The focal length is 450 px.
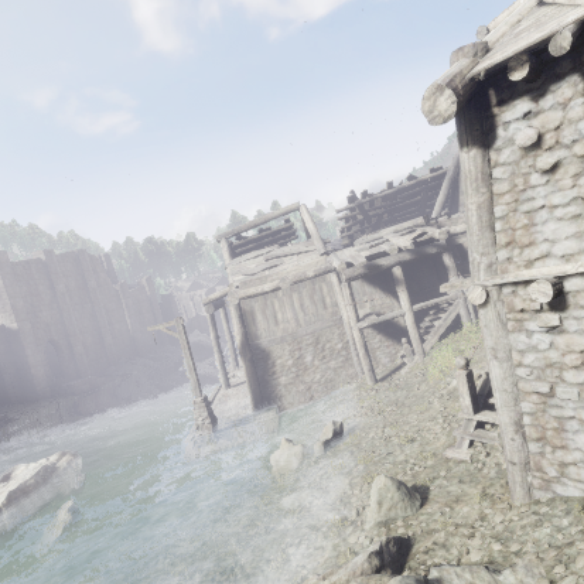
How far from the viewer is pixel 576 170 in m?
5.69

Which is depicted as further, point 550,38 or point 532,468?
point 532,468

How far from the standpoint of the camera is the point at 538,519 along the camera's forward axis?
250 inches

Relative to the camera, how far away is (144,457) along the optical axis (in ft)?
69.3

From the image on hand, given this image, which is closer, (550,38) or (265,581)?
(550,38)

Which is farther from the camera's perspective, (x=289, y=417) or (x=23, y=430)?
(x=23, y=430)

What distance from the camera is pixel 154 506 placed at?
14852 millimetres

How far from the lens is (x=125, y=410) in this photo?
1293 inches

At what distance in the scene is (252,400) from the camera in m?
21.1

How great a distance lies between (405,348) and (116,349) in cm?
3865

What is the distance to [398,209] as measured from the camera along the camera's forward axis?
27.7 m

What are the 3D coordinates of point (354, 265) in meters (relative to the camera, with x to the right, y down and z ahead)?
(2.63, -1.08, 18.75)

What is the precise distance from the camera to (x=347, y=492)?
1054cm

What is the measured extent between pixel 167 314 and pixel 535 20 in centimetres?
5945

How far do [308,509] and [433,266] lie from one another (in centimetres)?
1380

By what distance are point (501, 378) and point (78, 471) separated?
58.9 ft

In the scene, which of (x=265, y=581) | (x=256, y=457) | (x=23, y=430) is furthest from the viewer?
(x=23, y=430)

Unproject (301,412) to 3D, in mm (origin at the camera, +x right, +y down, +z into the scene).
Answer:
(489, 5384, 19934)

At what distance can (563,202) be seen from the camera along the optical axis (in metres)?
5.86

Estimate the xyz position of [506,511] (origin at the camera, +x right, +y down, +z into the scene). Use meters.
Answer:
(3.47, 3.54, 7.00)

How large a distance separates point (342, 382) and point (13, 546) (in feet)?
45.0

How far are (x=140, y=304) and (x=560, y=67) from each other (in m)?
54.0

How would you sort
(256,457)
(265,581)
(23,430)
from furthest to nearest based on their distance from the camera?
(23,430)
(256,457)
(265,581)
